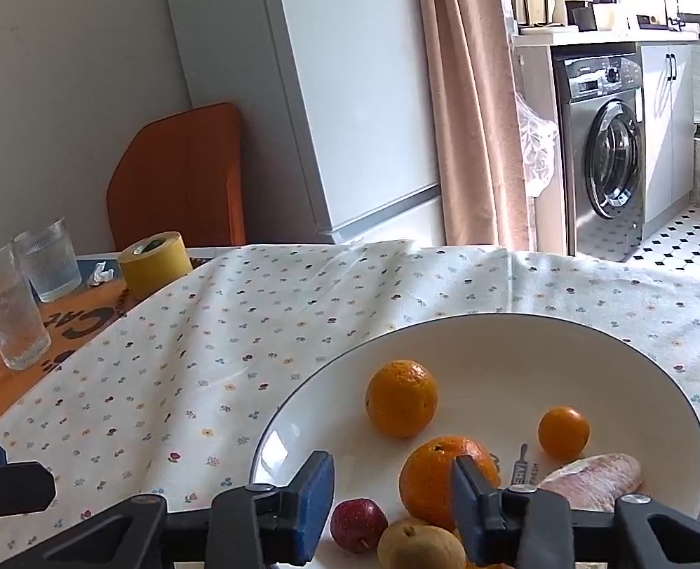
lens-to-bowl at (665,392) distance: 21.5 cm.
nearer the camera, the point at (356,552) or the point at (436,423): The point at (356,552).
distance camera to the point at (419,39): 109.5 cm.
distance from the bowl at (665,392) to the point at (419,39): 107.1 cm.
viewer distance to the point at (161,325): 47.2 cm.
